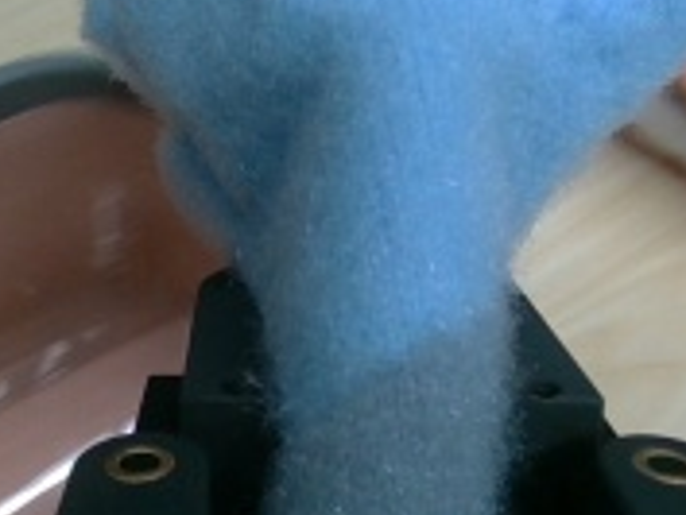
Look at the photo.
What's the length of the vector from the surface at (587, 17) to the surface at (370, 427)?
Options: 2.1 inches | 5.0 inches | 3.3 inches
2.1 inches
How far apart, point to point, are the surface at (13, 13) and the surface at (25, 427)?
Options: 2.8 inches | 6.0 inches
6.0 inches
Along the viewing direction, how far away is the surface at (25, 427)?
Options: 1.9 inches | 4.1 inches | 0.9 inches | 8.7 inches
8.7 inches
Depth check: is the surface at (277, 133) in front of the surface at (13, 13) from the camera's point of view?
Options: No | Yes
Yes
is the surface at (587, 17) further away than 5.4 inches from cam
Options: No | Yes
No
Find the distance between the surface at (408, 280) and the camera.
Options: 3.2 inches | 2.2 inches | 4.7 inches
3.2 inches
Camera-to-surface at (370, 427) range?
Options: 5.8 inches | 10.8 inches | 20.2 inches | 3.1 inches
3.1 inches
Estimate depth: the surface at (358, 149).
Options: 5.3 inches | 3.4 inches
3.4 inches
